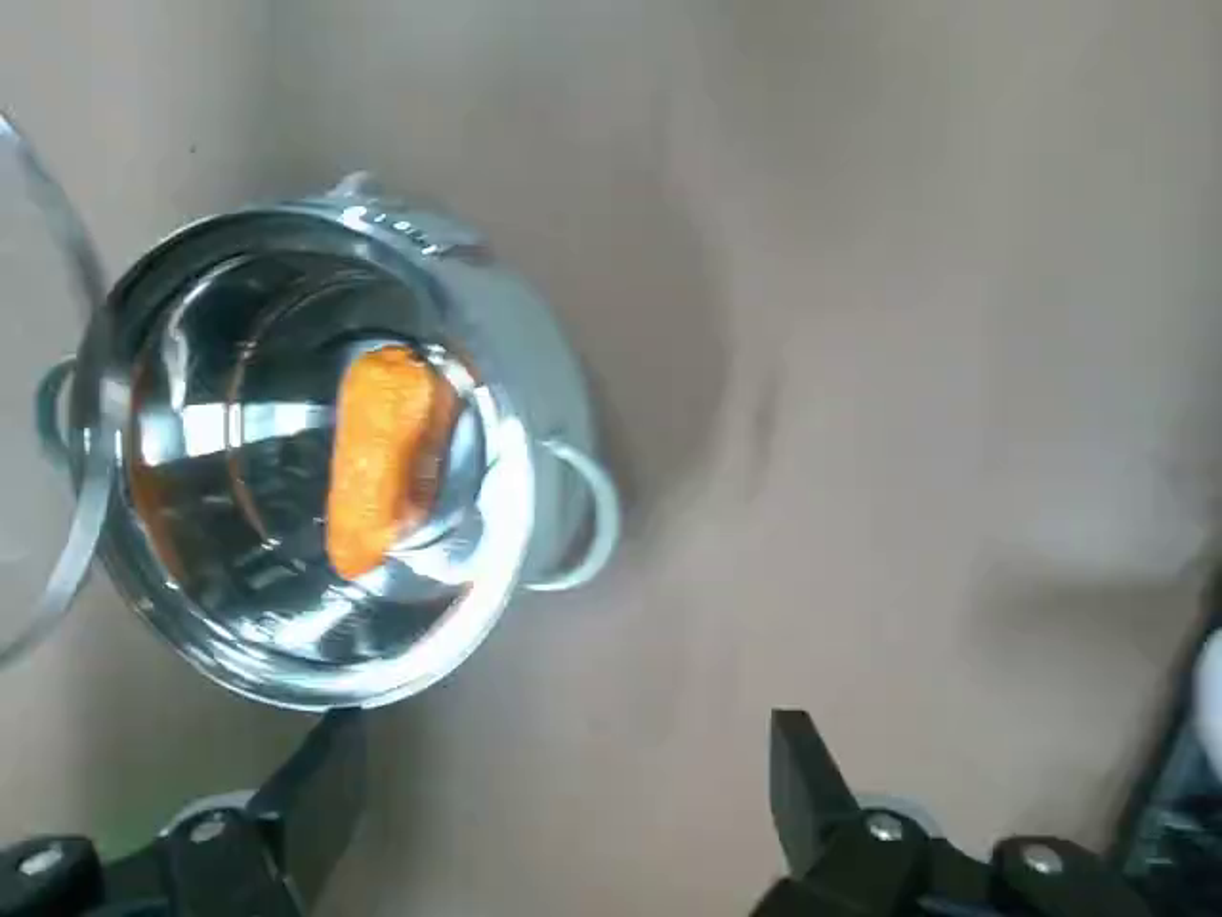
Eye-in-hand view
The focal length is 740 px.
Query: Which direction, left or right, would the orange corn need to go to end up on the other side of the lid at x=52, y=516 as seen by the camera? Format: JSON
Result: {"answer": "left"}
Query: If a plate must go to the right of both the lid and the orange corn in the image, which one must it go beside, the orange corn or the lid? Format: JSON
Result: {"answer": "the orange corn"}
